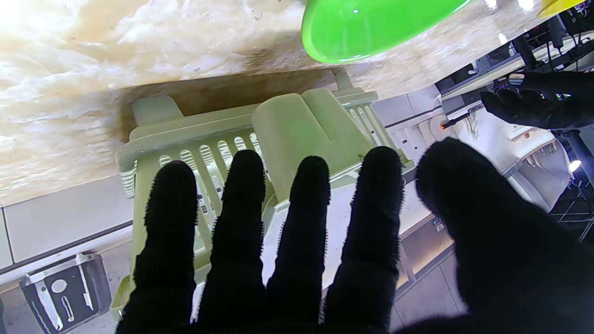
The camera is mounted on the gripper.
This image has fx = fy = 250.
Of the spot at pixel (459,86) and the spot at pixel (455,43), which is a longer way from the camera? -> spot at pixel (459,86)
Kindly provide the distance between the spot at pixel (455,43) and the spot at pixel (186,24). Measure in centimetres. Number only. -> 56.8
Depth estimate for the spot at pixel (63,78), please. Measure in centimetres. Number only. -> 19.6
If I drew a straight line from the spot at pixel (65,34) to the spot at pixel (63,78), how long would it be in centimetres? Number only. -> 5.0
The spot at pixel (98,160) vs the spot at pixel (65,34): is the first one farther from the camera? -> Yes.
What is the distance between the camera and the spot at pixel (558,185) in centimetres? Number only. -> 228.1
